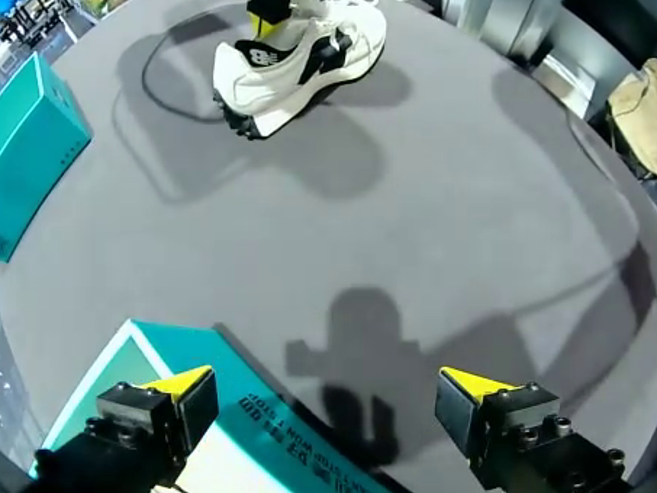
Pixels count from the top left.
**Question:** The point at column 511, row 321 vs the point at column 506, row 431: is the first one nearer the camera? Reply YES or NO.
**Answer:** NO

**Question:** Which has the larger distance to the camera, the point at column 415, row 187 or the point at column 422, row 32?
**Answer:** point at column 422, row 32

**Question:** Need the closer of the point at column 318, row 184 and the point at column 202, row 93 to the camera.
**Answer:** point at column 318, row 184

**Question:** What depth would a depth sensor at the camera report for the point at column 550, row 177 (centimeters)?
**Answer:** 33.0

